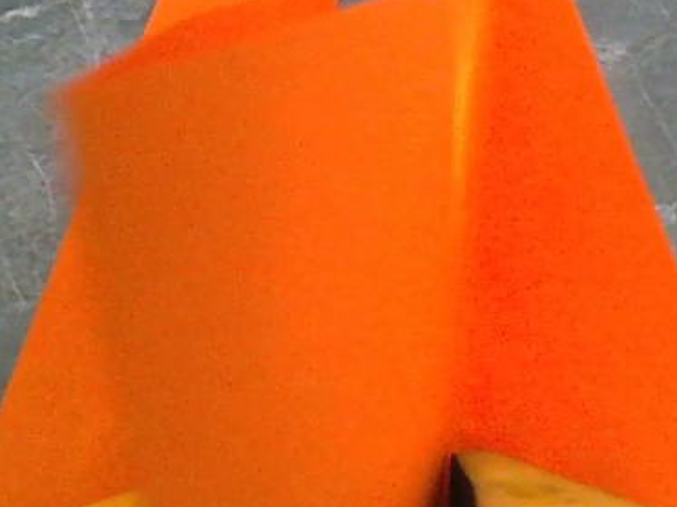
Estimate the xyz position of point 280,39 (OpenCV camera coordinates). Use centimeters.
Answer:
(-0.7, -2.6, 8.7)

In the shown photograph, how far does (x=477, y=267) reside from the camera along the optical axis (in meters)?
0.094

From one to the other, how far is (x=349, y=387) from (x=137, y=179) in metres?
0.035

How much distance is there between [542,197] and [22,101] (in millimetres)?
68

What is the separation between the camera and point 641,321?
9.7 cm

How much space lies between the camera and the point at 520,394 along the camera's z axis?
90 mm

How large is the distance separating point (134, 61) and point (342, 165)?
0.030 meters

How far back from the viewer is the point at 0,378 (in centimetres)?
8.9

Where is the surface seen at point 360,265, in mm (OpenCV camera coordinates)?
(3, 1, 83)

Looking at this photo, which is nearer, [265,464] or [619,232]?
[265,464]

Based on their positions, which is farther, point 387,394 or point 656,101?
point 656,101

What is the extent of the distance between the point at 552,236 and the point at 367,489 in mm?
41

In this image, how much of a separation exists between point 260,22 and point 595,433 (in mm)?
66

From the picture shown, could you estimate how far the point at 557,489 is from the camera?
3.13 inches

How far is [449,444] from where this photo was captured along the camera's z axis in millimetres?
87

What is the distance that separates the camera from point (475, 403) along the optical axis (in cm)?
9.0

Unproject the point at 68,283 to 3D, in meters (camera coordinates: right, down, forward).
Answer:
(-0.034, 0.004, 0.089)

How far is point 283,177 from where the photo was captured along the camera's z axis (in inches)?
3.23

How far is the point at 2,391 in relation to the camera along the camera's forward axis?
0.089m
